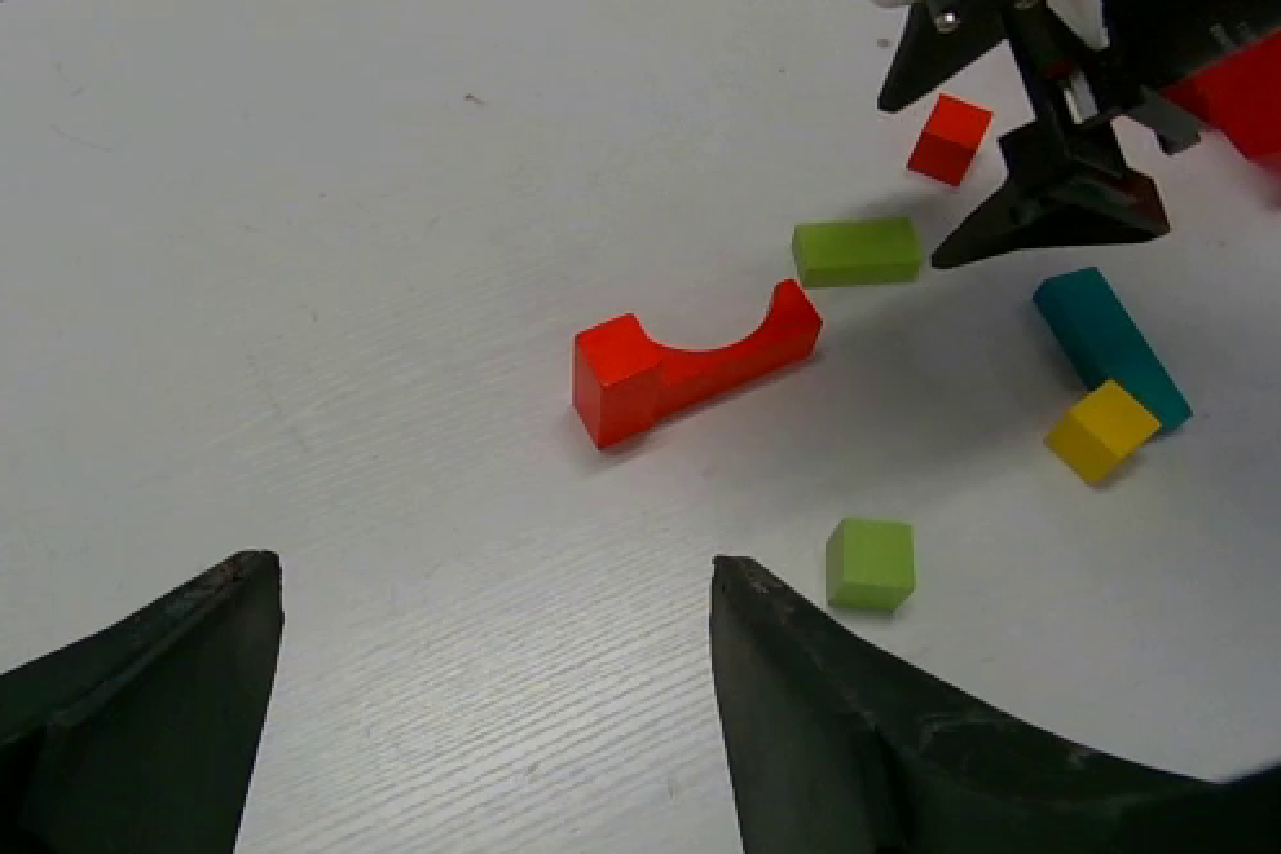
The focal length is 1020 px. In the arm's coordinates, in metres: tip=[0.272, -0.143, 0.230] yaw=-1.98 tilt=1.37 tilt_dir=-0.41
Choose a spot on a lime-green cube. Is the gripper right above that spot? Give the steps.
Lime-green cube: at (870, 562)
Spot straight below the gripper: (508, 815)
Error right in the image ≈ 0.127 m
Error up in the image ≈ 0.081 m
Image right, in the arm's axes = (cos(yaw), sin(yaw)) = (cos(-1.98), sin(-1.98)) = (-0.398, -0.917)
Image up, in the arm's axes = (-sin(yaw), cos(yaw)) = (0.917, -0.398)
Move = error right × image right + error up × image up = 0.127 × (-0.398, -0.917) + 0.081 × (0.917, -0.398) = (0.024, -0.149) m
New position = tip + move = (0.272, -0.143) + (0.024, -0.149) = (0.296, -0.292) m
Length of the move = √(0.024² + (-0.149)²) = 0.151 m
Lined up (within 0.02 m)? 0.151 ≥ 0.02, so no
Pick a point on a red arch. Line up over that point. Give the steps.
Red arch: at (694, 358)
Spot straight below the gripper: (508, 815)
Error right in the image ≈ 0.070 m
Error up in the image ≈ 0.165 m
Image right, in the arm's axes = (cos(yaw), sin(yaw)) = (cos(-1.98), sin(-1.98)) = (-0.398, -0.917)
Image up, in the arm's axes = (-sin(yaw), cos(yaw)) = (0.917, -0.398)
Move = error right × image right + error up × image up = 0.070 × (-0.398, -0.917) + 0.165 × (0.917, -0.398) = (0.123, -0.130) m
New position = tip + move = (0.272, -0.143) + (0.123, -0.130) = (0.395, -0.273) m
Length of the move = √(0.123² + (-0.130)²) = 0.179 m
Lined up before moving (within 0.02 m)? 0.179 ≥ 0.02, so no
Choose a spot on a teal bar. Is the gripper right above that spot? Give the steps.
Teal bar: at (1108, 342)
Spot straight below the gripper: (508, 815)
Error right in the image ≈ 0.241 m
Error up in the image ≈ 0.180 m
Image right, in the arm's axes = (cos(yaw), sin(yaw)) = (cos(-1.98), sin(-1.98)) = (-0.398, -0.917)
Image up, in the arm's axes = (-sin(yaw), cos(yaw)) = (0.917, -0.398)
Move = error right × image right + error up × image up = 0.241 × (-0.398, -0.917) + 0.180 × (0.917, -0.398) = (0.069, -0.293) m
New position = tip + move = (0.272, -0.143) + (0.069, -0.293) = (0.341, -0.436) m
Length of the move = √(0.069² + (-0.293)²) = 0.301 m
Lined up (within 0.02 m)? 0.301 ≥ 0.02, so no
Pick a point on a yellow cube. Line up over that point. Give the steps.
Yellow cube: at (1103, 430)
Spot straight below the gripper: (508, 815)
Error right in the image ≈ 0.224 m
Error up in the image ≈ 0.135 m
Image right, in the arm's axes = (cos(yaw), sin(yaw)) = (cos(-1.98), sin(-1.98)) = (-0.398, -0.917)
Image up, in the arm's axes = (-sin(yaw), cos(yaw)) = (0.917, -0.398)
Move = error right × image right + error up × image up = 0.224 × (-0.398, -0.917) + 0.135 × (0.917, -0.398) = (0.035, -0.259) m
New position = tip + move = (0.272, -0.143) + (0.035, -0.259) = (0.307, -0.402) m
Length of the move = √(0.035² + (-0.259)²) = 0.261 m
Lined up before moving (within 0.02 m)? 0.261 ≥ 0.02, so no
